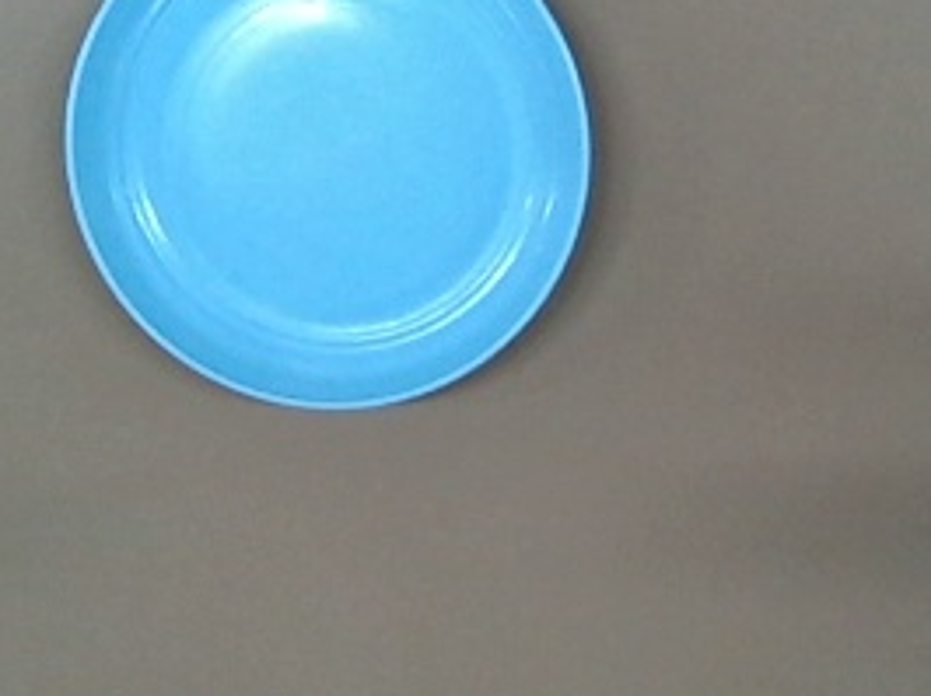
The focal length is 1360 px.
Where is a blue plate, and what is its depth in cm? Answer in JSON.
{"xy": [327, 110], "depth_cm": 52.5}
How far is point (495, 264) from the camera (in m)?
0.53
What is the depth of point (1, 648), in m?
0.58
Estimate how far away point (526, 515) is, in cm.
55.8
